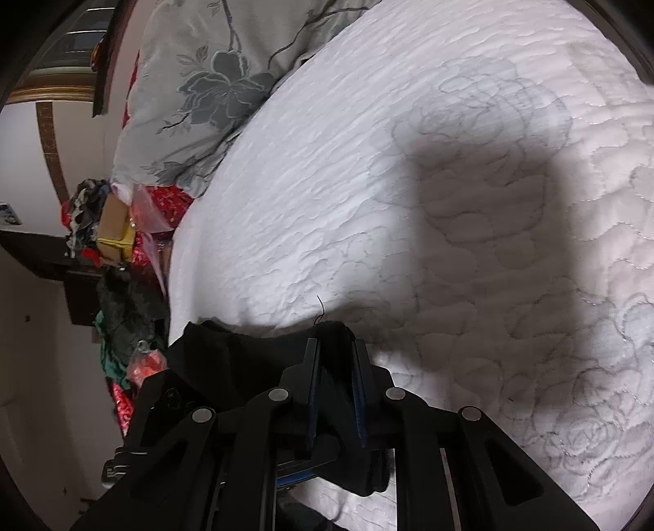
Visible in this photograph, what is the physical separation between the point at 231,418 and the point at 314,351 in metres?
0.047

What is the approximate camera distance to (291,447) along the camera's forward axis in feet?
0.210

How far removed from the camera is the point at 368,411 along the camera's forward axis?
0.072m

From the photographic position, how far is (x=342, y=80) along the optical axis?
17.4 cm

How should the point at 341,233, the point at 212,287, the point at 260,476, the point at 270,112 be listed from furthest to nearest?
the point at 212,287 > the point at 270,112 > the point at 341,233 > the point at 260,476

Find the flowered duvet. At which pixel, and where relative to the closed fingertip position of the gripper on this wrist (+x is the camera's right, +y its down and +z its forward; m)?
[213,82], offset (-0.174, -0.322, 0.120)

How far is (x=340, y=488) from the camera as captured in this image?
0.462ft

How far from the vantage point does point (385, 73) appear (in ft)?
0.447

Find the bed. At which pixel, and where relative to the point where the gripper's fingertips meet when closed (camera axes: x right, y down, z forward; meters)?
(409, 184), offset (0.039, -0.087, -0.007)

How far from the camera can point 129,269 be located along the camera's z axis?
35.91 inches

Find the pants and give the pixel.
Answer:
(229, 355)

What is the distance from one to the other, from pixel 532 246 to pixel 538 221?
0.011 m

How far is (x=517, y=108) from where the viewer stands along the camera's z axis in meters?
0.074

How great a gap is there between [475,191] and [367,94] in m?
0.118

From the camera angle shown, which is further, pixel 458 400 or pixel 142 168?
pixel 142 168

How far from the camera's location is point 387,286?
5.13 inches

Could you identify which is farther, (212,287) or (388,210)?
(212,287)

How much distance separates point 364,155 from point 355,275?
0.078 metres

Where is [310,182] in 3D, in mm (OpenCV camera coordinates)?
(-17, -77, 188)

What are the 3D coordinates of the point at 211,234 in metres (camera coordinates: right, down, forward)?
(-0.201, -0.075, 0.379)
